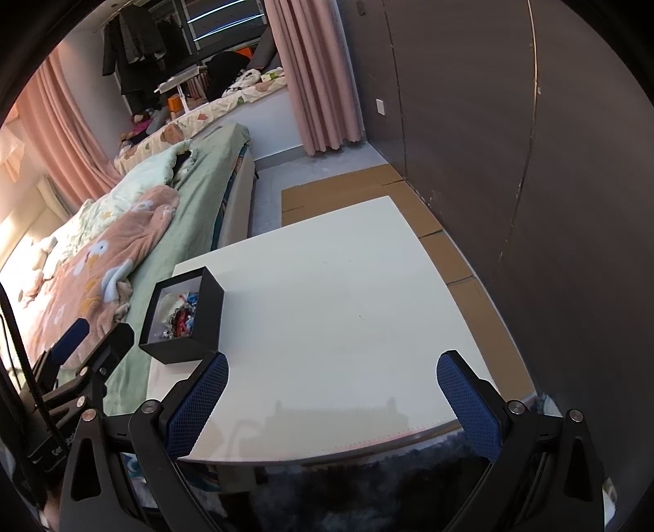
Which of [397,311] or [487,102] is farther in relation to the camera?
[487,102]

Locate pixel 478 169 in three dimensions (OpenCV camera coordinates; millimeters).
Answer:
(424, -322, 581)

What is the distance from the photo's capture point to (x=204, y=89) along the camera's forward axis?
1.579 meters

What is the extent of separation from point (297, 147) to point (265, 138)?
243mm

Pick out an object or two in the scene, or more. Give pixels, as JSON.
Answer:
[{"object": "box", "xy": [192, 323]}]

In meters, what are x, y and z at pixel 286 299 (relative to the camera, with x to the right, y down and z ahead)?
(-0.059, 0.023, 0.333)

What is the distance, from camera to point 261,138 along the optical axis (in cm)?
151.5

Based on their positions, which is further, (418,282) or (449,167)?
(449,167)

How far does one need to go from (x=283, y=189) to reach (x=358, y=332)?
1340 millimetres

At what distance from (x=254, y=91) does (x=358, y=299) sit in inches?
65.27

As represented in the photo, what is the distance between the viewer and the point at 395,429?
0.663 feet

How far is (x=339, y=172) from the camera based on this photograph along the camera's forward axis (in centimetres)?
142.1

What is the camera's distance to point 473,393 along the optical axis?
7.2 centimetres

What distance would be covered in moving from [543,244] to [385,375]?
0.495 m

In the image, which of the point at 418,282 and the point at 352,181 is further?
the point at 352,181

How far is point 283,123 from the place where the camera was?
57.91 inches

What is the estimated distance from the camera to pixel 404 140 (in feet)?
3.358

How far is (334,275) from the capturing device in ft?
1.113
